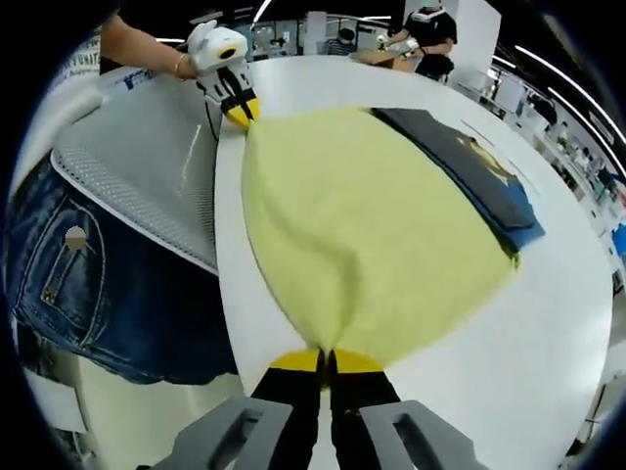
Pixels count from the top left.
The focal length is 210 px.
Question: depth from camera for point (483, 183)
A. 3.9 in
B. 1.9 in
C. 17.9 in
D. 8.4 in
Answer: D. 8.4 in

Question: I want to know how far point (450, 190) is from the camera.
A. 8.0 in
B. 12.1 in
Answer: A. 8.0 in

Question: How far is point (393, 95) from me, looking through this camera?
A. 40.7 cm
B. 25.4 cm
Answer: A. 40.7 cm

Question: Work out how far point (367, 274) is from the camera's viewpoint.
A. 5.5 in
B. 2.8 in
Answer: A. 5.5 in

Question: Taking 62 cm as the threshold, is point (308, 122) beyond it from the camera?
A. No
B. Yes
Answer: A. No

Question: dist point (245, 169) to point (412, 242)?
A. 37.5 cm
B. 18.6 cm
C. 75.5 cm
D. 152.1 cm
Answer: B. 18.6 cm

